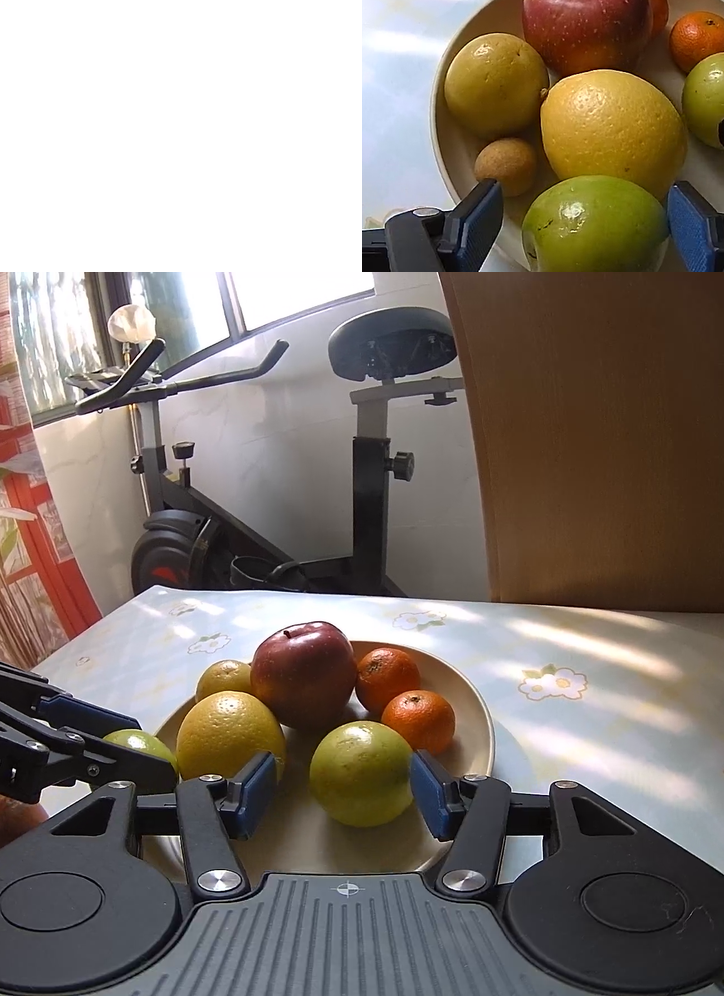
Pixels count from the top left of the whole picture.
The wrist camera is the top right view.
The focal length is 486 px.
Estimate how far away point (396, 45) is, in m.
0.258
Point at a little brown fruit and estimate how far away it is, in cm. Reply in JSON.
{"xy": [506, 166], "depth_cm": 19.3}
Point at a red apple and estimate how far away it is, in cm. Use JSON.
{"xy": [586, 16], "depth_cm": 21.2}
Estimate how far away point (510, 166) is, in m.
0.193
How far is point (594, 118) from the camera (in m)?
0.178
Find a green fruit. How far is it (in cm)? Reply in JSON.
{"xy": [592, 240], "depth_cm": 12.9}
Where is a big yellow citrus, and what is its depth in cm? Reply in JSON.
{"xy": [612, 126], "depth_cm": 17.6}
